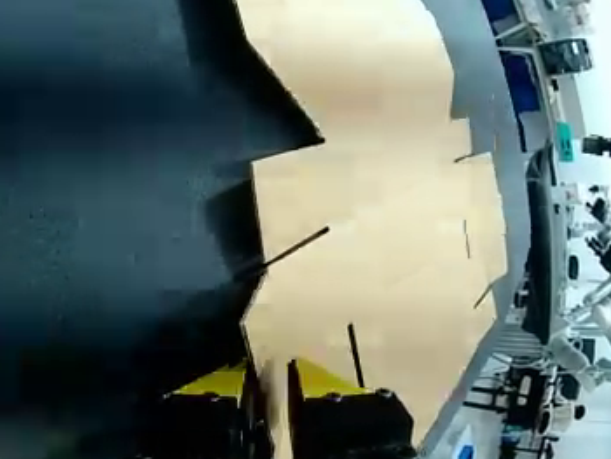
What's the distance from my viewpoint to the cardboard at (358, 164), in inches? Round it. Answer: Around 7 inches.
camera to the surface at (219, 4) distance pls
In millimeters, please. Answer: Around 124 millimeters.
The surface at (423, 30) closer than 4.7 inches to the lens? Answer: Nope.
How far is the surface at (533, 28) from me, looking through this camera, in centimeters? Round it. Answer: Around 309 centimeters.
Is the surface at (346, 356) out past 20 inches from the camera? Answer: Nope.
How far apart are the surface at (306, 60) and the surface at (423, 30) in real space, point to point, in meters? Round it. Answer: Around 0.18 meters.
